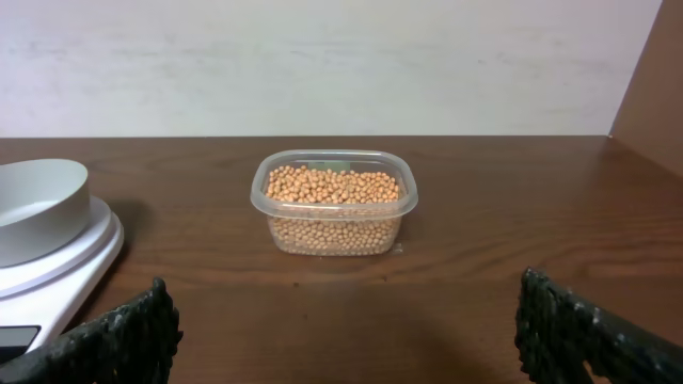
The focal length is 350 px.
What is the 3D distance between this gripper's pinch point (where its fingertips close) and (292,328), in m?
0.202

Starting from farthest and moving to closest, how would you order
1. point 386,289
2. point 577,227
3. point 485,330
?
point 577,227 → point 386,289 → point 485,330

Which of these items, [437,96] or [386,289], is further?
[437,96]

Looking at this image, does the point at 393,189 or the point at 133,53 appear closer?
the point at 393,189

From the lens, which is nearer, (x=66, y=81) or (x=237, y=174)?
(x=237, y=174)

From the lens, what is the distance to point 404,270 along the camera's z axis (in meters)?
0.337

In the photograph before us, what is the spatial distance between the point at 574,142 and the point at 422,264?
460mm

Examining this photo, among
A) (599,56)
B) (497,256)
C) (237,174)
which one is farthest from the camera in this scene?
(599,56)

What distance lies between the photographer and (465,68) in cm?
56.4

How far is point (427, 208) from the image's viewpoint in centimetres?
42.8

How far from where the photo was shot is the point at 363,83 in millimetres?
565

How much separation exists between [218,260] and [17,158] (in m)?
0.420

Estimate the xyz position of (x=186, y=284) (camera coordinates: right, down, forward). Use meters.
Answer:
(-0.139, 0.086, 0.315)

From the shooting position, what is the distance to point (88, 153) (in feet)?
1.750

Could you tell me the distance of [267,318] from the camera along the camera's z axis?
28.6 cm

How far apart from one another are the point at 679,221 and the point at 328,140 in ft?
1.576

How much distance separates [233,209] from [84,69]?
0.350 meters

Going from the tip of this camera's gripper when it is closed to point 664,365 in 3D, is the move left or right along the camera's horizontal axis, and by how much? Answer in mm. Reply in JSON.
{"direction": "right", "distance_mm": 51}

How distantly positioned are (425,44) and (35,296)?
557 mm

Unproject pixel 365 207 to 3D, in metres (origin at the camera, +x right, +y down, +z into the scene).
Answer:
(0.024, 0.015, 0.306)

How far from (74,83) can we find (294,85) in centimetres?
34.0

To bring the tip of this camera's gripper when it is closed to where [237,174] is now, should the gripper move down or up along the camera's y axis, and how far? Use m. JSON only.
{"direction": "up", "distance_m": 0.058}

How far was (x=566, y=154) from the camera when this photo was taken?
569 millimetres

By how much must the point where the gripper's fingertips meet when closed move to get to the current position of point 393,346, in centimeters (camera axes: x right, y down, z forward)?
(4.3, 8.5, 17.1)

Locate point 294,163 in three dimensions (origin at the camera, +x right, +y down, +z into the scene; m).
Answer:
(-0.049, -0.030, 0.383)

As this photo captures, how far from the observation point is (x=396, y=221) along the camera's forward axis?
1.078 ft

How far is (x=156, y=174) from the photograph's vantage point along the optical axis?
1.586ft
